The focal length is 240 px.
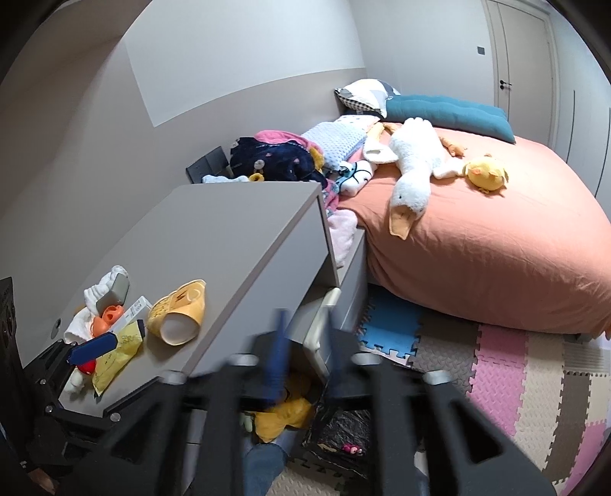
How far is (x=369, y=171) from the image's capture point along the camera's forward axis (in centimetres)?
91.5

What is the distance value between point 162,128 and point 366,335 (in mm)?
1102

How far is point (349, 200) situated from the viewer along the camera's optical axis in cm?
84.8

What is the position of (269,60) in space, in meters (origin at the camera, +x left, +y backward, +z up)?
(0.174, -0.826, 0.944)

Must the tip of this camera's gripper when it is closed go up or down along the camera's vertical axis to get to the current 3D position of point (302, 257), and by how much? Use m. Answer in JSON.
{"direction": "up", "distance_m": 0.035}

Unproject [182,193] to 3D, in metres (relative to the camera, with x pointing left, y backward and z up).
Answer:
(0.358, -0.596, 0.183)

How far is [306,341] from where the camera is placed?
0.555 meters

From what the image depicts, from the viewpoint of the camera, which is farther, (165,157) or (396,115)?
(396,115)

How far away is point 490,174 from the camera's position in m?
0.704

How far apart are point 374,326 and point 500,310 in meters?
0.576

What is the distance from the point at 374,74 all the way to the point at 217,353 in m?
2.989

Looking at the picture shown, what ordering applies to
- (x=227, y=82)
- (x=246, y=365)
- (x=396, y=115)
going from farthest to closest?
(x=396, y=115), (x=227, y=82), (x=246, y=365)

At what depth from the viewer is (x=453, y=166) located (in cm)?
85.1

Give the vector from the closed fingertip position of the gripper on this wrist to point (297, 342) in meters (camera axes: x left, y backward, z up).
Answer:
(0.022, -0.431, -0.176)

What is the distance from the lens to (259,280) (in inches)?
12.82

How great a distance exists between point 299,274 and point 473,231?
62.5cm

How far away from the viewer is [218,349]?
268 millimetres

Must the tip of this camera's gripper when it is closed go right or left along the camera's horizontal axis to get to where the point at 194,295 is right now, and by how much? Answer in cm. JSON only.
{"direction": "left", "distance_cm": 13.8}

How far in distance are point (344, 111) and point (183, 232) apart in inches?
69.42

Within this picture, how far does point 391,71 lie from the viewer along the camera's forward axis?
1.913 m

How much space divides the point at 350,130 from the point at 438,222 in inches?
25.61

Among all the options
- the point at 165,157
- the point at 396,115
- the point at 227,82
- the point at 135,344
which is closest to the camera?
the point at 135,344

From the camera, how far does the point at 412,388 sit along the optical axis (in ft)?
0.209

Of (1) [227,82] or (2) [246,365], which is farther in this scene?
(1) [227,82]

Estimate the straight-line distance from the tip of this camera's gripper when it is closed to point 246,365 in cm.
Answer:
5.8

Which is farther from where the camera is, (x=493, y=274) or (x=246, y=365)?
(x=493, y=274)

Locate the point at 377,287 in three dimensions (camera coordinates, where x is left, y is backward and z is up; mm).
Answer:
(-355, -1117, -150)
